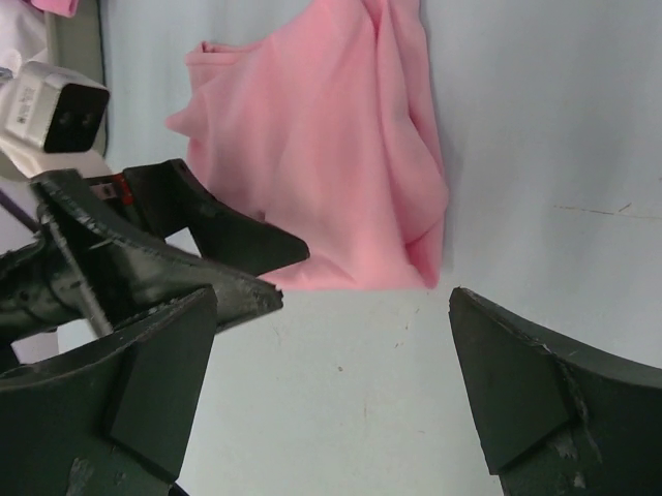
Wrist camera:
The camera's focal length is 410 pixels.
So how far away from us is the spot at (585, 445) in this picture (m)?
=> 0.069m
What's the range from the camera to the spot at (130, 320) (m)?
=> 0.195m
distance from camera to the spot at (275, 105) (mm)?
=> 298mm
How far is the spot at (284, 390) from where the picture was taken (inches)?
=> 14.1in
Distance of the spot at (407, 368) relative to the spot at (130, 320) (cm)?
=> 17.9cm
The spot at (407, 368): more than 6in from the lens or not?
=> yes
